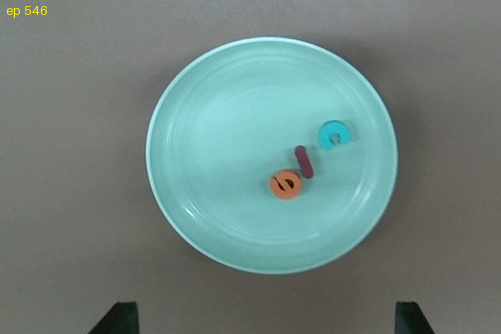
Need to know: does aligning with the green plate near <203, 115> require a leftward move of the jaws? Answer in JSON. {"result": true}
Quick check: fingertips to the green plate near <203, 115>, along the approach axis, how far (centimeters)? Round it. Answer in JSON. {"result_cm": 19}
